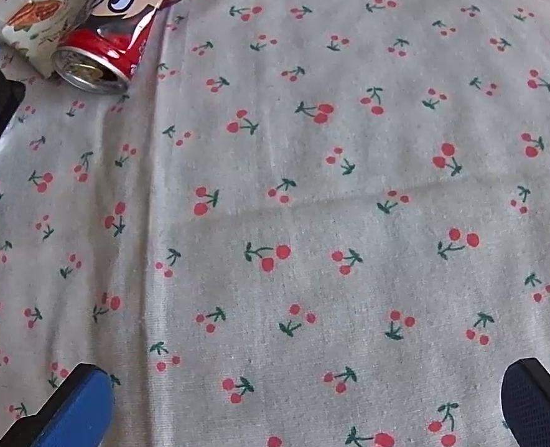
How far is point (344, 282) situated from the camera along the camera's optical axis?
0.172 meters

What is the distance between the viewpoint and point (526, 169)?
17.7 cm

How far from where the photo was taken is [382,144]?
193mm

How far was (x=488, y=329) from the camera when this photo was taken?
155 mm

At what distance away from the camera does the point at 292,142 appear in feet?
0.657

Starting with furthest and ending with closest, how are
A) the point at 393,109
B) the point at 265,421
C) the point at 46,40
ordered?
1. the point at 46,40
2. the point at 393,109
3. the point at 265,421

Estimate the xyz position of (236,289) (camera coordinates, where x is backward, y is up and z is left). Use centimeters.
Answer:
(-17.9, -2.7, 1.6)

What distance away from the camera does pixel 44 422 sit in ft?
0.273

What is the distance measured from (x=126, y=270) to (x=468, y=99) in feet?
0.604

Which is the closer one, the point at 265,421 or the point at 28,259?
the point at 265,421

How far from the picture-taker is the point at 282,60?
22.0 centimetres

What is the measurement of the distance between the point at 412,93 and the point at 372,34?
4.6cm

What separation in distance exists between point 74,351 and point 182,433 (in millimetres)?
64

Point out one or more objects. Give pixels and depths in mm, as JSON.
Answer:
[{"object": "small printed snack packet", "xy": [33, 17], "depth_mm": 265}, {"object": "cherry-print tablecloth", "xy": [372, 192], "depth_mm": 185}, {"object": "tipped red drink can", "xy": [123, 17], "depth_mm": 201}]

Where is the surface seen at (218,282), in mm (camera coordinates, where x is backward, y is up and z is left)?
(-181, -25, 24)

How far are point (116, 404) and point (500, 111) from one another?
22.6cm

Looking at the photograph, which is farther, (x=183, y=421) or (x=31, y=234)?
(x=31, y=234)

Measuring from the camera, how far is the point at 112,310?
0.603ft
